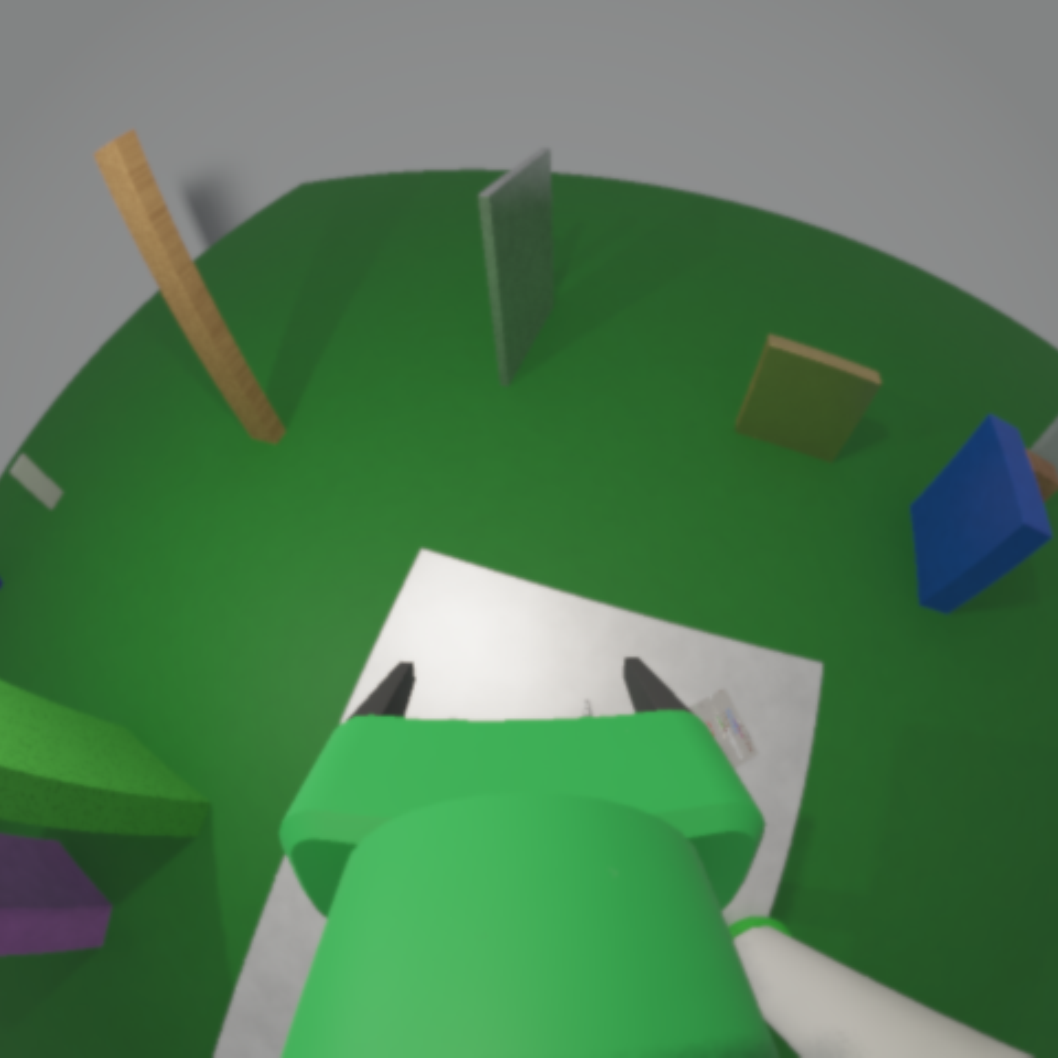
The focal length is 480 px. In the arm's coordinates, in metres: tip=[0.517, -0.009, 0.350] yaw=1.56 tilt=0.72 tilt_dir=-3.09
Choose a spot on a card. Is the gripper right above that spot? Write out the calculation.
Card: pixel (726, 726)
Where the gripper would land if lowered vertically: (537, 741)
Error right in the image: about 0.204 m
Error up in the image: about 0.002 m
Image right, in the arm's axes = (cos(yaw), sin(yaw)) = (cos(1.56), sin(1.56)) = (0.011, 1.000)
Image up, in the arm's axes = (-sin(yaw), cos(yaw)) = (-1.000, 0.011)
Move = error right * image right + error up * image up = 0.204 * (0.011, 1.000) + 0.002 * (-1.000, 0.011) = (0.000, 0.204) m
Target = tip + move = (0.517, -0.009) + (0.000, 0.204) = (0.517, 0.195) m
Length of the move = sqrt(0.000^2 + 0.204^2) = 0.204 m
Lined up (within 0.02 m)? 0.204 >= 0.02, so no
